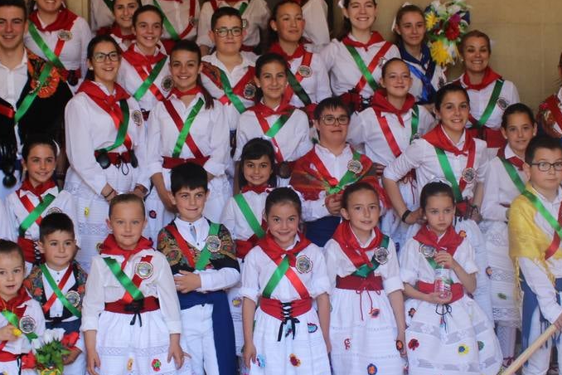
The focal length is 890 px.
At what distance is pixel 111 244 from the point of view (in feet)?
13.4

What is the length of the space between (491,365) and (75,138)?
2.47m

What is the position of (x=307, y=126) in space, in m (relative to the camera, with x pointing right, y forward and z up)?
(0.15, 5.06, 0.35)

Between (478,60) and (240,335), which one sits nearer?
(240,335)

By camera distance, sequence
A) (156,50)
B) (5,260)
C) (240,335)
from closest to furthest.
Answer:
(5,260), (240,335), (156,50)

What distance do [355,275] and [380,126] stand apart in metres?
1.21

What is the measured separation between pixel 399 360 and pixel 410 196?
116 centimetres

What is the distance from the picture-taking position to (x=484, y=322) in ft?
14.3

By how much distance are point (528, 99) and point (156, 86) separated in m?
2.82

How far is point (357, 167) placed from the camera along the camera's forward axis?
16.0 feet

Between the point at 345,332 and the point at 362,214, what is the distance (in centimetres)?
57

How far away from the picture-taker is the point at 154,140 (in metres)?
4.87

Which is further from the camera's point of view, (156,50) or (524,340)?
(156,50)

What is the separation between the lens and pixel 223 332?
14.0 feet

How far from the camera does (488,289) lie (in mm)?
4807

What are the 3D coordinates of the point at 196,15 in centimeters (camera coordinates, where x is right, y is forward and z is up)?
(-61, 634, 123)

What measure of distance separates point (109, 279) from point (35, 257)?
0.50 meters

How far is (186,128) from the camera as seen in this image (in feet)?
16.0

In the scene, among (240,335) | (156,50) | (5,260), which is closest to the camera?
(5,260)

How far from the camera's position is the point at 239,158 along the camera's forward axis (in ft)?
16.4

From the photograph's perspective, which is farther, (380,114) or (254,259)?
(380,114)

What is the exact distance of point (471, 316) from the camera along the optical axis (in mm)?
4305

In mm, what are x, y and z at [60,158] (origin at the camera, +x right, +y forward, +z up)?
(-1267, 5065, 164)
